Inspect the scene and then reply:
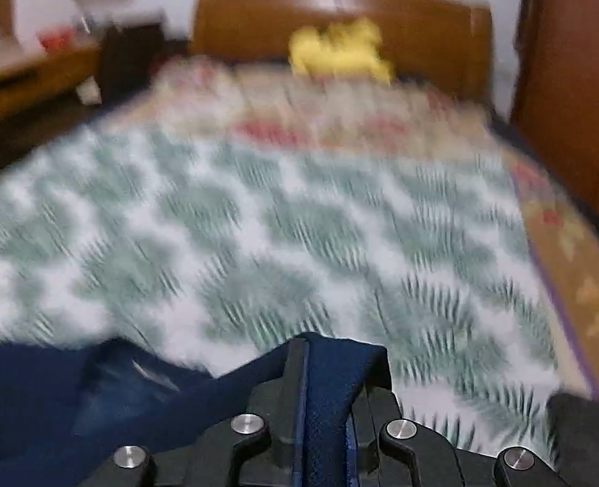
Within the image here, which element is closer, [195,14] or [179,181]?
[179,181]

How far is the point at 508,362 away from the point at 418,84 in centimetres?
138.9

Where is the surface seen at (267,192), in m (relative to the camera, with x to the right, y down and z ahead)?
(-0.059, -0.094, 0.699)

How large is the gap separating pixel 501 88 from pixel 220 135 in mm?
1527

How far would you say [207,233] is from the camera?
0.580 metres

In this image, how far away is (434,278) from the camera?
0.494 m

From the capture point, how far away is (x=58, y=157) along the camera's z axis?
2.751ft

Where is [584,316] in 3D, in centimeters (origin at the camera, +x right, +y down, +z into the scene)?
(38.2, 9.7, 40.3)

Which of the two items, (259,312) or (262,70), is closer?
(259,312)

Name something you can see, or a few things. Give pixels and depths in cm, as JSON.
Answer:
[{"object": "bedspread", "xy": [270, 243], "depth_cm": 56.4}, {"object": "navy garment", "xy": [53, 417], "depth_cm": 27.6}]

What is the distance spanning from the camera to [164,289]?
1.529 ft

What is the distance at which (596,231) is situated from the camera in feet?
1.786

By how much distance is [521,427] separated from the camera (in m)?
0.298

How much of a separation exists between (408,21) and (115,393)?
1.810 m

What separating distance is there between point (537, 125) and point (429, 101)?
443 mm

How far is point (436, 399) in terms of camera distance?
1.106ft

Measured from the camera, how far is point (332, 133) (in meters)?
1.043

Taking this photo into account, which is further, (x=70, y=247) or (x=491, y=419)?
(x=70, y=247)
